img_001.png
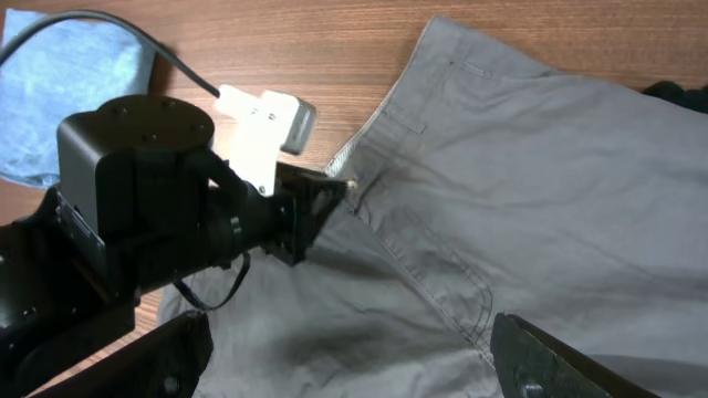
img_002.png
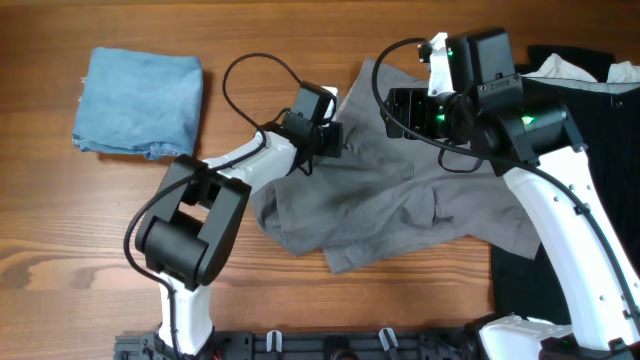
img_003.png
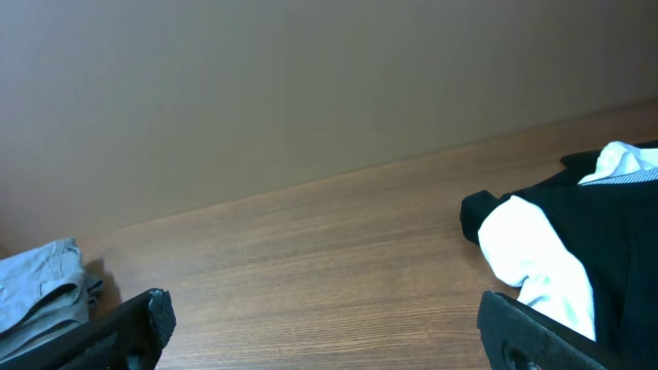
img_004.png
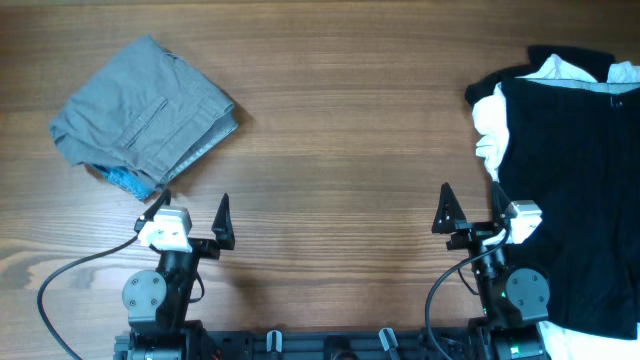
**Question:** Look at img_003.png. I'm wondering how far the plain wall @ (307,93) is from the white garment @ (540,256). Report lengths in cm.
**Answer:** approx. 41.9 cm

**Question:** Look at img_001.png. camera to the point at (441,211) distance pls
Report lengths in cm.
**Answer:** approx. 34.7 cm

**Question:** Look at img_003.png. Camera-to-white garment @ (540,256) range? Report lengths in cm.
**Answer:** approx. 28.3 cm

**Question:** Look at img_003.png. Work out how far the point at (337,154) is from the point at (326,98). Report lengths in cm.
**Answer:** approx. 10.7 cm

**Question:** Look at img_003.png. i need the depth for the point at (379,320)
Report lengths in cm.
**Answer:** approx. 31.6 cm

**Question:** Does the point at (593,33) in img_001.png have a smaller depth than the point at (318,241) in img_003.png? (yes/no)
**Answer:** yes

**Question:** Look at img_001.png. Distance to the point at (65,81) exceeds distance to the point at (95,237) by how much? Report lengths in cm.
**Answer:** approx. 28.2 cm

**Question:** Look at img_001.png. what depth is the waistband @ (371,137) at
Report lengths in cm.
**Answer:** approx. 37.8 cm

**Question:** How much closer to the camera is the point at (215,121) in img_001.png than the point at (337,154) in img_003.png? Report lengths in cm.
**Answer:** 18.2 cm

